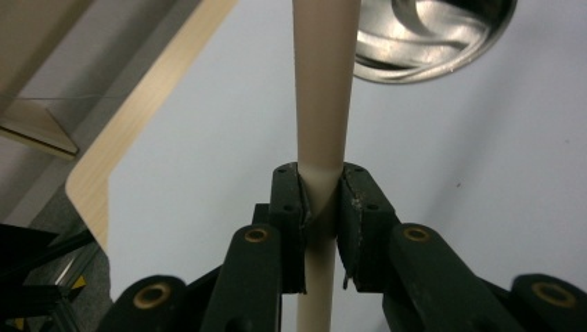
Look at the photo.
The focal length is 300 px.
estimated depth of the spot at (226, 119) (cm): 28
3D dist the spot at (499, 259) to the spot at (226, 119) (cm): 23
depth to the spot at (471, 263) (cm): 17
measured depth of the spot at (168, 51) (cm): 38
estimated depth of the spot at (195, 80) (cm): 31
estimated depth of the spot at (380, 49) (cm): 24
